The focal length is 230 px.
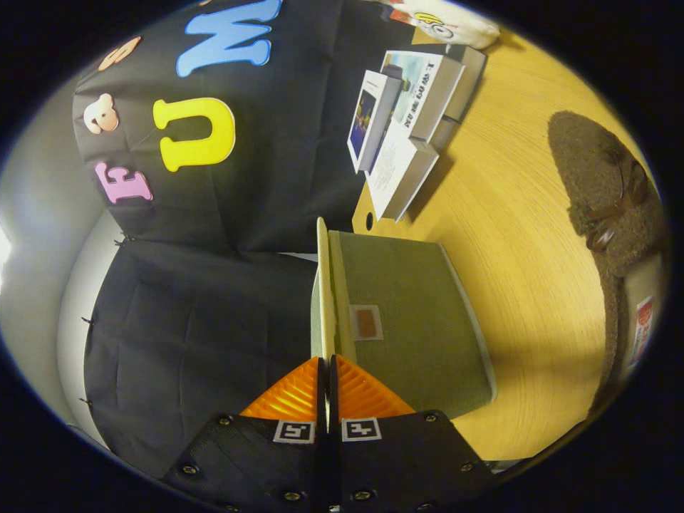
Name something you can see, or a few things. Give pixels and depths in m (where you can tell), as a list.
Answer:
- brown fuzzy shoe [606, 185]
- wooden table [507, 213]: 0.202 m
- white soft toy [449, 21]
- olive-green fabric storage box [415, 320]: 0.216 m
- black booth cloth [206, 306]: 0.816 m

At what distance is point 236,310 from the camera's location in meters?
0.844

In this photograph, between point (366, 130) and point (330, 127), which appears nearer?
point (366, 130)

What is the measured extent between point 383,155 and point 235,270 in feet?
2.745

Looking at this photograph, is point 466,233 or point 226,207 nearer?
point 466,233

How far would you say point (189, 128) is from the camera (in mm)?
526

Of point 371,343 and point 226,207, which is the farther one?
point 226,207

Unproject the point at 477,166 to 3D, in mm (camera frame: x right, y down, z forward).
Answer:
(173, -132, 239)

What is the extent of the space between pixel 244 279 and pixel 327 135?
2.374ft

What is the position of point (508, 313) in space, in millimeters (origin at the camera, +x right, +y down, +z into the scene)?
(176, 66, 193)

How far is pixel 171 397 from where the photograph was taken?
0.526 metres

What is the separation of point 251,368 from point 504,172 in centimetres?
92.7

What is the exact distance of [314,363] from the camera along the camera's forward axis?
0.127m

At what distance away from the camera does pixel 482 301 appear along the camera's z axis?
0.775 ft

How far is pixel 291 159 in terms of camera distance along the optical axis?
0.685 metres

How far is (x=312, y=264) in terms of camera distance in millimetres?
1061

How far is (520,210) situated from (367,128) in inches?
12.32

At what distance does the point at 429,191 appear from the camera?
357mm
